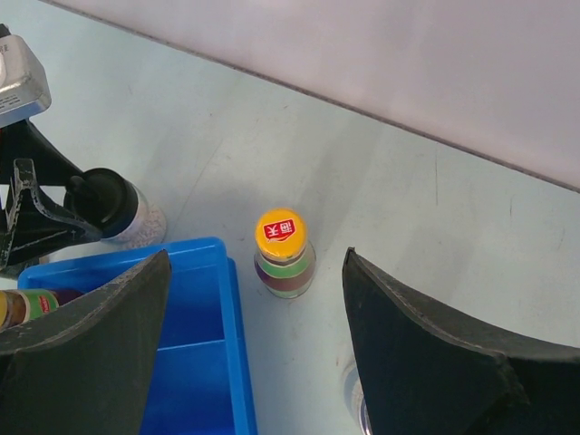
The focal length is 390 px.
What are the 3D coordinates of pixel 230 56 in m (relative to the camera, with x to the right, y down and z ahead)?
(-0.077, -0.207, 0.497)

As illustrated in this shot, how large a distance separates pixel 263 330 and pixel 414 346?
0.342m

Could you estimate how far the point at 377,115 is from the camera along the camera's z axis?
1.582 ft

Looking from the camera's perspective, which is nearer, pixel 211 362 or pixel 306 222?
pixel 211 362

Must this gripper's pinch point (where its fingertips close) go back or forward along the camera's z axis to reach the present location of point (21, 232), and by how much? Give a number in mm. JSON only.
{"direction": "forward", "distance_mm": 114}

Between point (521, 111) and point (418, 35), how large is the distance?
0.126 m

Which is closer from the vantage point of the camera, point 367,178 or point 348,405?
point 348,405

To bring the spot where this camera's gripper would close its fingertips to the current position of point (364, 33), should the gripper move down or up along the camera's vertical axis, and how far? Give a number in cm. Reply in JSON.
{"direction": "up", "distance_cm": 19.1}

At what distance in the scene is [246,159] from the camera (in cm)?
46.6

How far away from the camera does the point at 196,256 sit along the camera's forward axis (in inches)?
14.70

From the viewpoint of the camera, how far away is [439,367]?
7.5 cm

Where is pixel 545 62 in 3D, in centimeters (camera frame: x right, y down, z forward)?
(20.4, -12.5, 32.8)

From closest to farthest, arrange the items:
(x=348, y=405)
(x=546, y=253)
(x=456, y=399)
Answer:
(x=456, y=399)
(x=348, y=405)
(x=546, y=253)

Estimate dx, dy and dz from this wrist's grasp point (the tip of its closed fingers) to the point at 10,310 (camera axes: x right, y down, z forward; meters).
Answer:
(-0.173, 0.045, 0.095)

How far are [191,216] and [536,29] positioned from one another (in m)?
0.359

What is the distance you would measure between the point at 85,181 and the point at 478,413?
1.175 ft

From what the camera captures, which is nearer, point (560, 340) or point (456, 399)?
point (456, 399)

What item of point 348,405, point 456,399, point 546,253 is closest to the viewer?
point 456,399

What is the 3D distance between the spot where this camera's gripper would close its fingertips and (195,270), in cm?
28.9

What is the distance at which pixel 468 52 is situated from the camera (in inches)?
13.73

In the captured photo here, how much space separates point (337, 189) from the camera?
1.485 feet

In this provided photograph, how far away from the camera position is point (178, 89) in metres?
0.495

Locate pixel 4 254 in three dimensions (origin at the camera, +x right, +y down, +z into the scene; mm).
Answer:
(-203, 26, 260)

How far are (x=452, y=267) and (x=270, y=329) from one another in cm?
20.3

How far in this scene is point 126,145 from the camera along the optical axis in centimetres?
47.4

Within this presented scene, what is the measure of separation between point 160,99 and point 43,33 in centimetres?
21.8

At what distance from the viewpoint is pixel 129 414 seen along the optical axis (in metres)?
0.098
